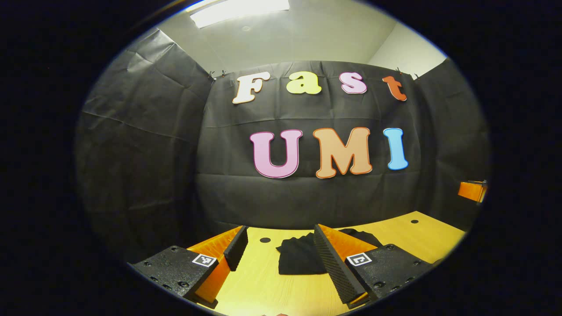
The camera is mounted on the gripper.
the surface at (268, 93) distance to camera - 86 centimeters.
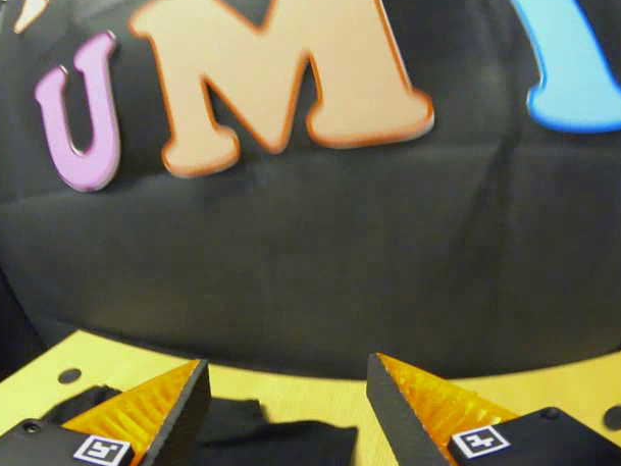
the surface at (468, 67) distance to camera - 37 centimeters.
